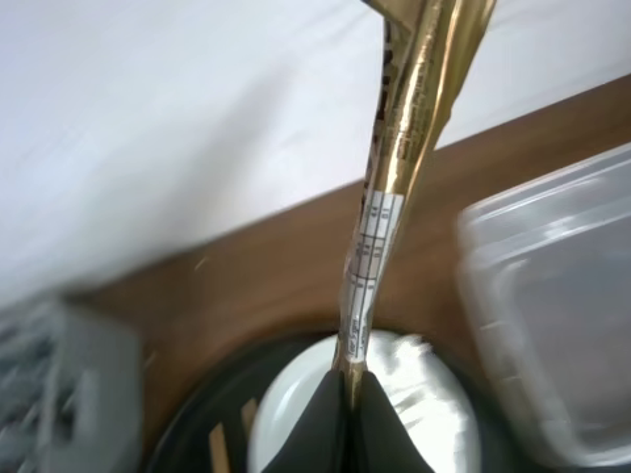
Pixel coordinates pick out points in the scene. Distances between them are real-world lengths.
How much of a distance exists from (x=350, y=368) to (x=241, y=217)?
0.433m

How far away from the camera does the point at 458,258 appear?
15.98 inches

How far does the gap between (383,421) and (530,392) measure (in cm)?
32.1

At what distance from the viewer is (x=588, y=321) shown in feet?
1.102

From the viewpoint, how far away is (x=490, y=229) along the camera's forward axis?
40.1cm

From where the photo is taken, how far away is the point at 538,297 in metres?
0.358

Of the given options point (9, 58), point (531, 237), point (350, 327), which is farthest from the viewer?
point (531, 237)

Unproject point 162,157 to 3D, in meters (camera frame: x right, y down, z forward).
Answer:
(-0.145, -0.076, 0.419)

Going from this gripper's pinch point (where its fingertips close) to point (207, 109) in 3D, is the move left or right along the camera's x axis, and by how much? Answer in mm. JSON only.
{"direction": "left", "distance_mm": 101}

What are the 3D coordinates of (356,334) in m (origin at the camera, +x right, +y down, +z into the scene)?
(0.009, 0.022, 0.093)

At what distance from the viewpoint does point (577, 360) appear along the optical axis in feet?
1.068

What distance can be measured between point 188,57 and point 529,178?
1.097 ft

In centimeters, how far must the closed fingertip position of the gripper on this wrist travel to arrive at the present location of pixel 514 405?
29.7

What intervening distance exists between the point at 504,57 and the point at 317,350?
32.3 centimetres

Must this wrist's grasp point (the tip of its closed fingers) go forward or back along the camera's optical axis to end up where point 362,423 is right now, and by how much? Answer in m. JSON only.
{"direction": "back", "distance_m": 0.027}

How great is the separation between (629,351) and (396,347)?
0.184 metres

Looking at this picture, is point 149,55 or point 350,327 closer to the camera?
point 350,327

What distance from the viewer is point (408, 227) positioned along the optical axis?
440mm

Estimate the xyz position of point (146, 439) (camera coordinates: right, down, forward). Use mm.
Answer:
(-167, 202, 436)

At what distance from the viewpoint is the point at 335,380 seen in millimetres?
85

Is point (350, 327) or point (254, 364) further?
point (254, 364)

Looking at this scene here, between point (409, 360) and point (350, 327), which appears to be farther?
point (409, 360)

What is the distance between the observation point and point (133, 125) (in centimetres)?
38.4

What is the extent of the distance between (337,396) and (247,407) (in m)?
0.365

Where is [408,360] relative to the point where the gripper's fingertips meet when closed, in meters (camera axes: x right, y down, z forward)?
(0.072, 0.071, 0.264)

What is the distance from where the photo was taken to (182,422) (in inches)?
16.41

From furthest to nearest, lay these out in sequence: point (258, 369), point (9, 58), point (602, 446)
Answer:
point (258, 369)
point (9, 58)
point (602, 446)
